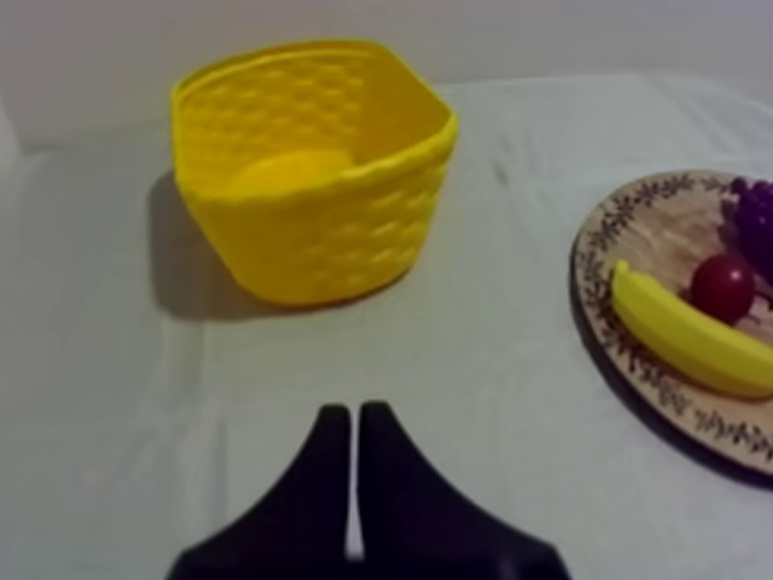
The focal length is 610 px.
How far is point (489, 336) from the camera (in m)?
0.404
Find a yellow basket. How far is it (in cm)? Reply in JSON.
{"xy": [313, 130], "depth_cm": 56.4}
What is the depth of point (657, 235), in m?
0.450
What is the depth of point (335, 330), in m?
0.421
